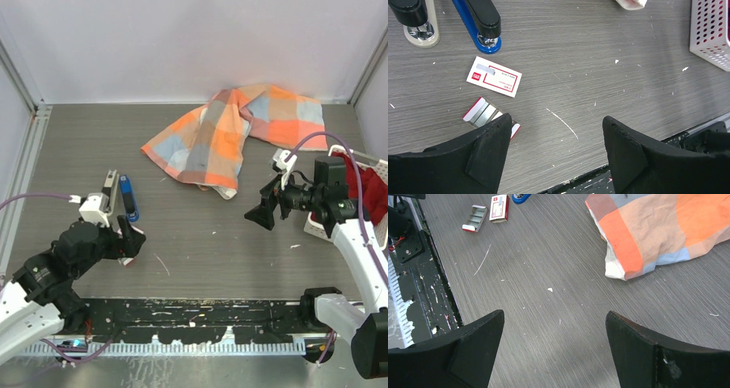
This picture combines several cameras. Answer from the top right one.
| measured fingertip distance to the small open tray @ (471, 112) (millimetres) | 143 |
